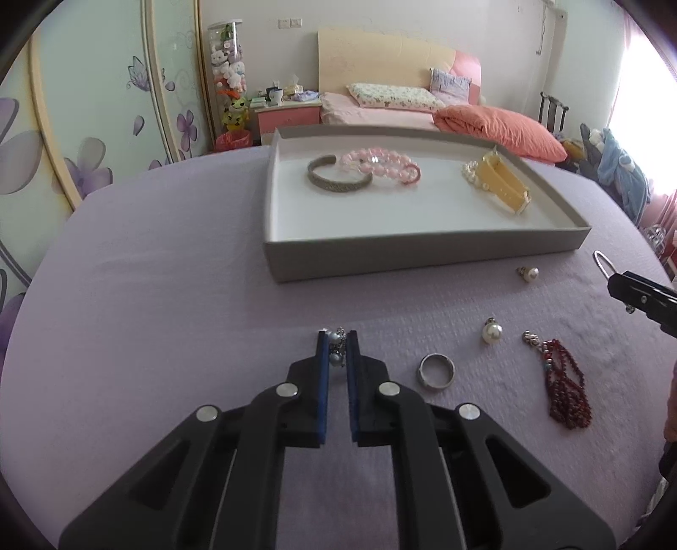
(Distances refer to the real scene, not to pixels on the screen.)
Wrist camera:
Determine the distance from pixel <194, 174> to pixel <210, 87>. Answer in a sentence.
The estimated distance from pixel <210, 87> to pixel <194, 174> is 1883 millimeters.
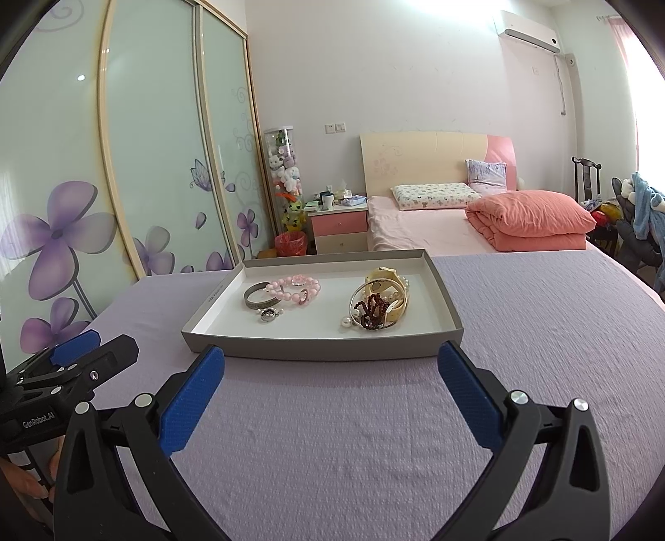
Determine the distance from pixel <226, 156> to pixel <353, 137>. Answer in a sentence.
The estimated distance from pixel <353, 137> to pixel <226, 156> is 1085 millimeters.
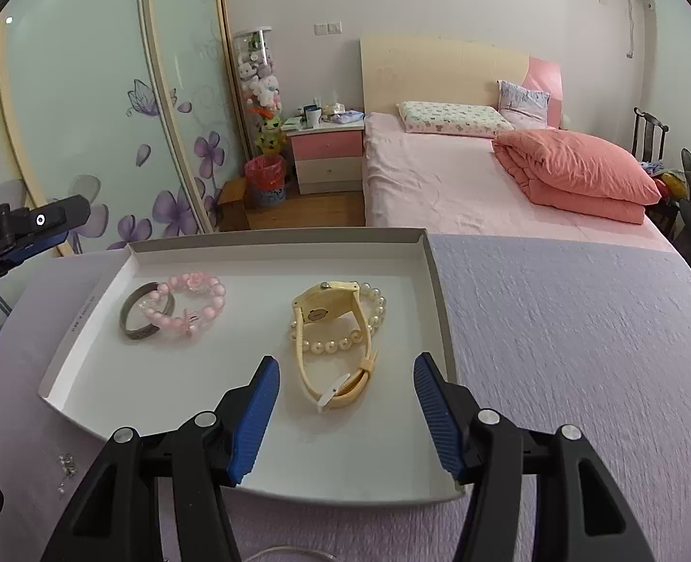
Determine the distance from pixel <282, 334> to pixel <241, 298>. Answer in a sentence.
The estimated distance from pixel <241, 298> to pixel <282, 334> is 56 millimeters.
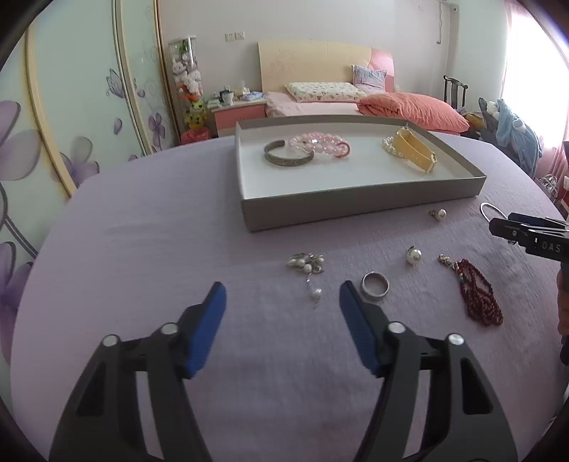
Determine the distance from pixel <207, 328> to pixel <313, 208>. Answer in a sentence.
The estimated distance from pixel <313, 208> to pixel <207, 328> is 127 millimeters.
